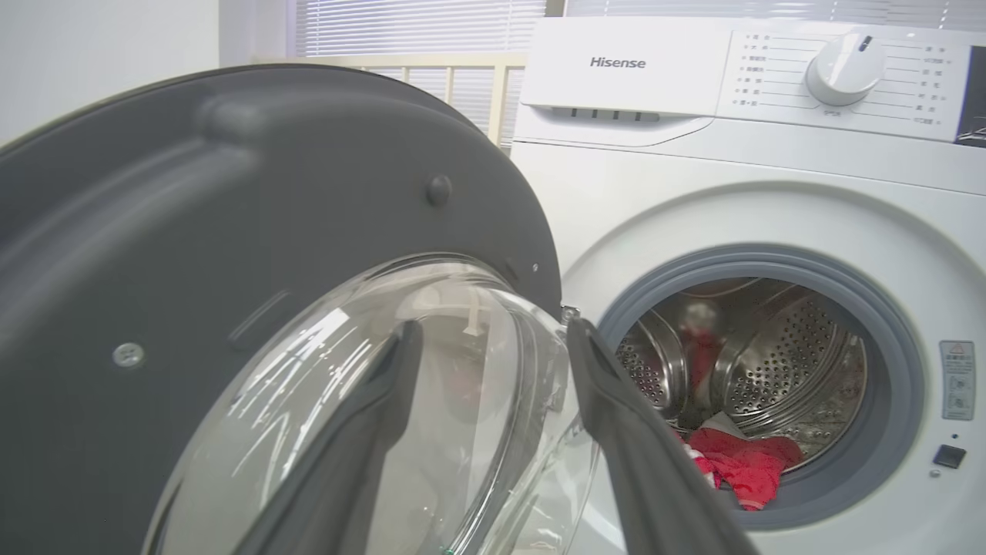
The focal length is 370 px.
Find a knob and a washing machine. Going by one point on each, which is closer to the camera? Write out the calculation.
Knob: at (843, 74), depth ≈ 29.4 cm
Washing machine: at (748, 156), depth ≈ 33.2 cm
Compare the depths: 29.4 < 33.2
Answer: knob
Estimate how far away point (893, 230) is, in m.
0.310
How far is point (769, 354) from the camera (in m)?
0.624
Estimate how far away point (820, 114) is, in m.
0.311
